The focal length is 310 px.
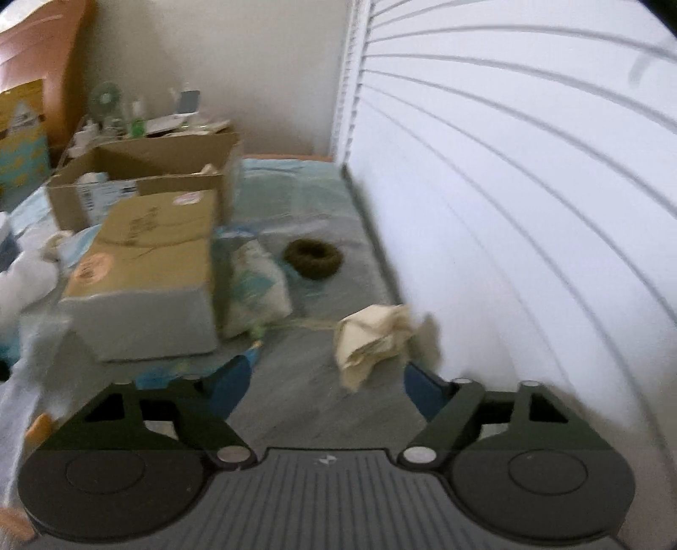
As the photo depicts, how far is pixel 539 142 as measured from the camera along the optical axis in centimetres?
10.8

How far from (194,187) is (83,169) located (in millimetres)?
218

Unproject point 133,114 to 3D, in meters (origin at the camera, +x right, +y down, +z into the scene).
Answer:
(-0.538, -0.489, 0.657)

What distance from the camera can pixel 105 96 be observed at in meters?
0.584

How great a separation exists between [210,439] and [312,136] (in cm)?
106.6

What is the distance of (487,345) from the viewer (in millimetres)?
153

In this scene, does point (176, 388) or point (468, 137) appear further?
point (468, 137)

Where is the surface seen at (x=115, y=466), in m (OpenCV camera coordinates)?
(-0.040, 0.033, 0.043)

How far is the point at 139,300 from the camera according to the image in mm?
154

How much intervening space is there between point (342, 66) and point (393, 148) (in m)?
0.725

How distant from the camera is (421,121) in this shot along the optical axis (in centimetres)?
23.4

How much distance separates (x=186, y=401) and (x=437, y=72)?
26.4 centimetres

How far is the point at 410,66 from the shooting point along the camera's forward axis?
0.796 feet

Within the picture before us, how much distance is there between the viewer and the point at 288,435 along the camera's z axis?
0.528 feet

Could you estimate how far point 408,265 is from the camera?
0.877ft

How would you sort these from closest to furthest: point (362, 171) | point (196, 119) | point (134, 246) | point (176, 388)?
point (176, 388) < point (134, 246) < point (362, 171) < point (196, 119)

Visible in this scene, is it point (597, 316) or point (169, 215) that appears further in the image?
point (169, 215)

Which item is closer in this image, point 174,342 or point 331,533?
point 331,533

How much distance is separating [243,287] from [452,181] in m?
0.162

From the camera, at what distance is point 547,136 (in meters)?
0.102

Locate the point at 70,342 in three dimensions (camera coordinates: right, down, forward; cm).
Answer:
(-19.7, 4.0, 18.0)

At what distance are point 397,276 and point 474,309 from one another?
12.8 cm

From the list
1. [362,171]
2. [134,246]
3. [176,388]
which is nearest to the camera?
[176,388]
